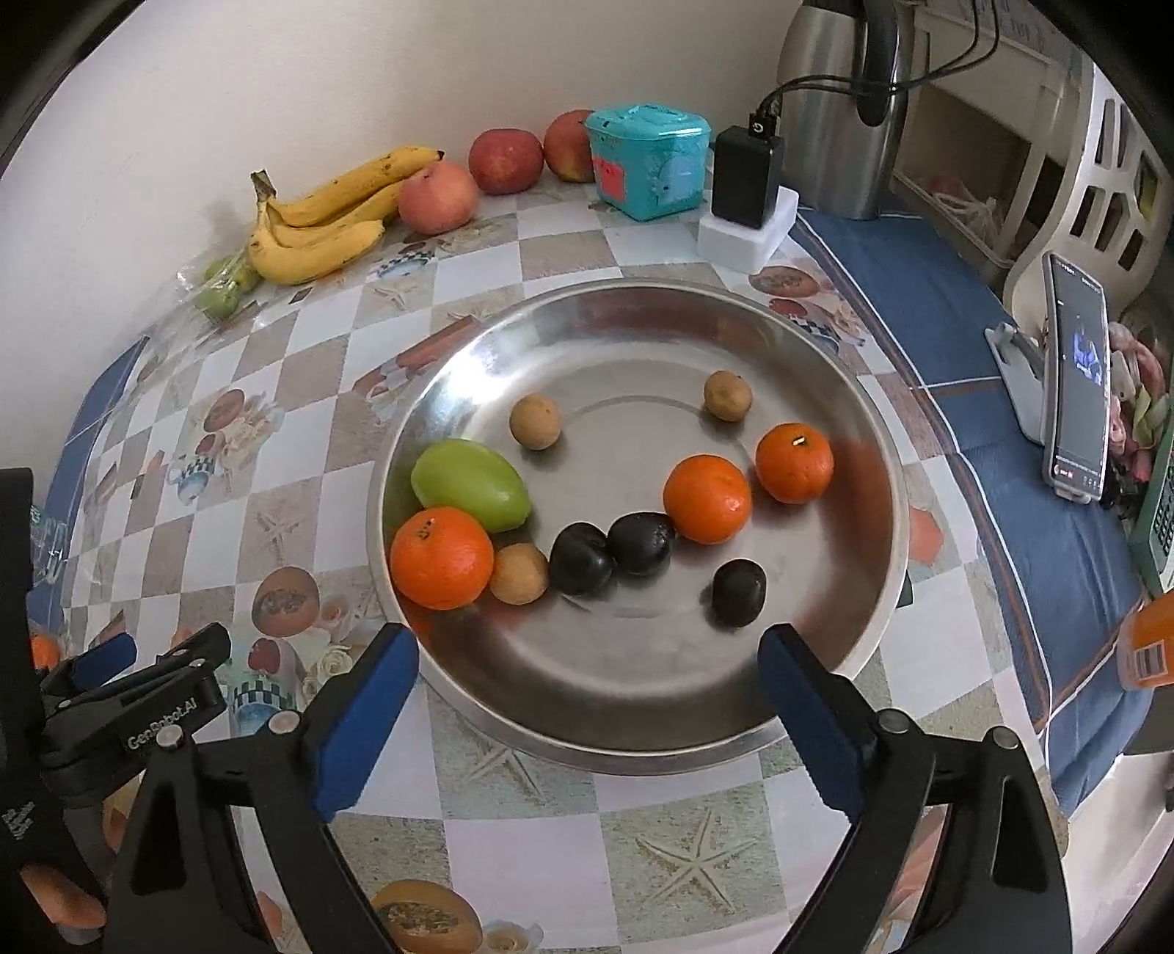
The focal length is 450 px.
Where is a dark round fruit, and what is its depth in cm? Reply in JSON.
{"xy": [739, 581], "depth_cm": 16.3}
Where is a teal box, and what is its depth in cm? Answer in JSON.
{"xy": [646, 150], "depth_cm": 25.0}
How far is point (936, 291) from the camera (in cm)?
26.0
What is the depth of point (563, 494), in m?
0.212
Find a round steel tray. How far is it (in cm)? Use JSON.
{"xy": [625, 680], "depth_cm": 17.2}
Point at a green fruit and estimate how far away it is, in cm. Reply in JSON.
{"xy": [462, 475], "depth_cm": 18.3}
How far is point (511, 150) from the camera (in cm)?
31.8
